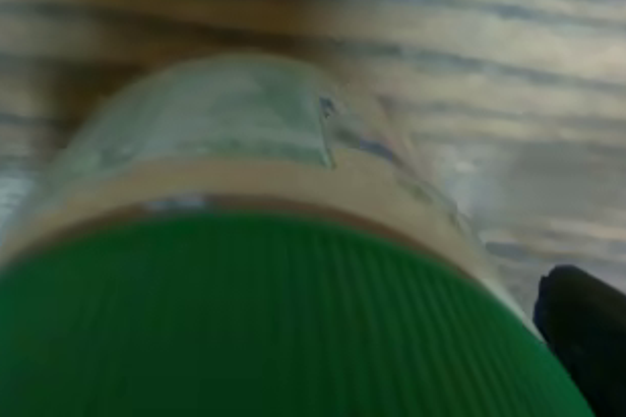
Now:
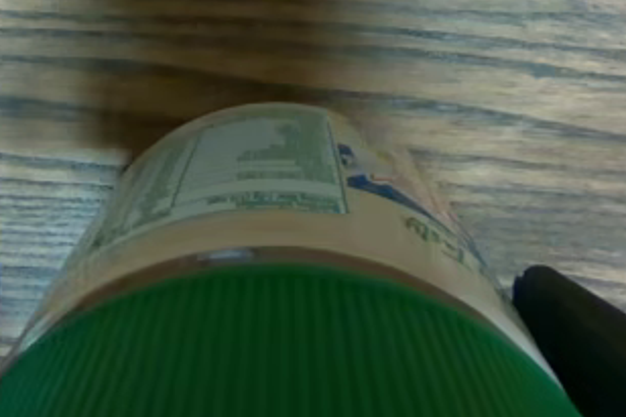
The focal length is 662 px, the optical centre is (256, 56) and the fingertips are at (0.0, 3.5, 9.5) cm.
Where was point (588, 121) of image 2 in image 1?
[556, 65]
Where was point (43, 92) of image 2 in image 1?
out of view
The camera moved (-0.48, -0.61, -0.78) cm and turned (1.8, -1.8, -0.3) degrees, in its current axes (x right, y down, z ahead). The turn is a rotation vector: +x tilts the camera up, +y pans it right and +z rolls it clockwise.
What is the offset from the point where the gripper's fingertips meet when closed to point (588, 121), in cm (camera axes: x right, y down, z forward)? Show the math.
Same point in image 1: (556, 65)
Lens distortion: small
Without the rotation = (556, 65) rotated by (-1.8, 1.8, 0.3) degrees = (582, 88)
Shift in y = 88 - 121 = -33 px
Pixels from centre = 88 - 56 = 32 px
Depth = (focal length × move down - pixels from centre × move ahead) / shift = (662 × (-0.61) - 32 × (-0.78)) / (-33) = (-403.82 - (-24.96)) / (-33) = -378.86 / (-33) = 11.5 cm
Right of the camera = (x - centre x) × depth / focal length = (588 - 256) × 11.5 / 662 = 5.8 cm
Down from the camera = (y - centre y) × depth / focal length = (121 - 56) × 11.5 / 662 = 1.1 cm
From the fingertips = (right, down, depth) - fingertips = (5.8, 1.1, 11.5) - (0.0, 3.5, 9.5) = (5.8, -2.4, 2.0) cm
Is that point where the fingertips would close? no
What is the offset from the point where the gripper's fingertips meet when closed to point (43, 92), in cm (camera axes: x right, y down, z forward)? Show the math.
Same point in image 1: out of view, so can't triangulate
Depth by eye ≈ 12.0 cm
Right of the camera = (x - centre x) × depth / focal length = (43 - 256) × 12.0 / 662 = -3.9 cm
Down from the camera = (y - centre y) × depth / focal length = (92 - 56) × 12.0 / 662 = 0.7 cm
From the fingertips = (right, down, depth) - fingertips = (-3.9, 0.7, 12.0) - (0.0, 3.5, 9.5) = (-3.9, -2.8, 2.5) cm
Is that point where the fingertips would close? no
